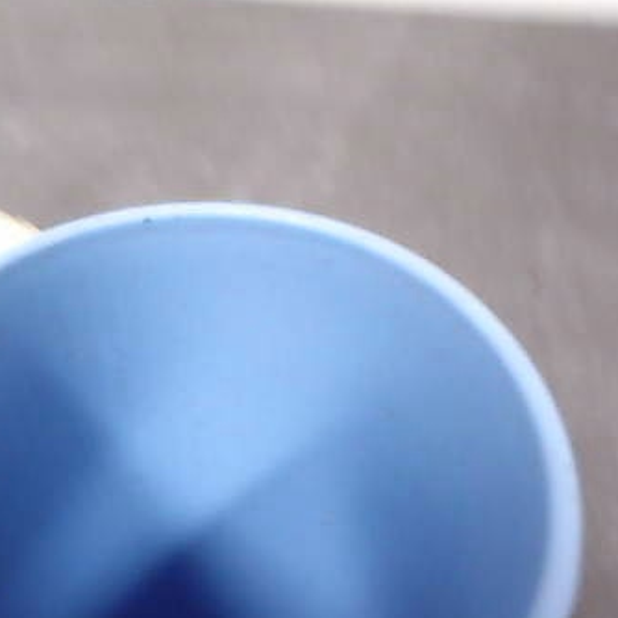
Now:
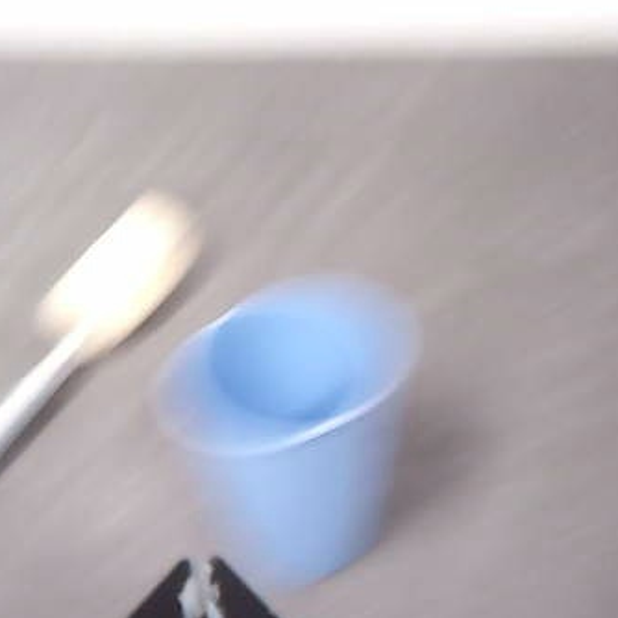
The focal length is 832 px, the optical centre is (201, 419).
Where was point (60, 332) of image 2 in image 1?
out of view
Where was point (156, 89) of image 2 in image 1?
[27, 29]
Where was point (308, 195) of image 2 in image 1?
[247, 190]
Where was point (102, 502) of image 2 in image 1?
out of view
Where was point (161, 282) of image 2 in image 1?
hidden
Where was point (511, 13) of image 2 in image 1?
out of view
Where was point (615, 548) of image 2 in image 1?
out of view
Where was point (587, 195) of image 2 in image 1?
out of view
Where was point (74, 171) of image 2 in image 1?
out of view
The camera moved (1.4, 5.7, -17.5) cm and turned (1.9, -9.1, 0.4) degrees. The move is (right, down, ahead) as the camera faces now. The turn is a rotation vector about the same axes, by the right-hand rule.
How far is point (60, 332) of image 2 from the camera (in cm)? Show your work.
Match in image 1: out of view, so can't triangulate
Depth by eye ≈ 53.8 cm
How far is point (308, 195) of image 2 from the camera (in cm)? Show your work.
Match in image 1: (247, 190)
Lens distortion: small
Without the rotation = (247, 190) rotated by (-1.9, 9.1, -0.4) degrees = (379, 214)
Shift in x = 379 - 308 = 71 px
Pixels from centre = 379 - 201 = 178 px
Depth = (focal length · move right - pixels from centre · move ahead) / shift = (832 · 1.4 - 178 · (-17.5)) / 71 = (1164.8 - (-3115)) / 71 = 4279.8 / 71 = 60.3 cm
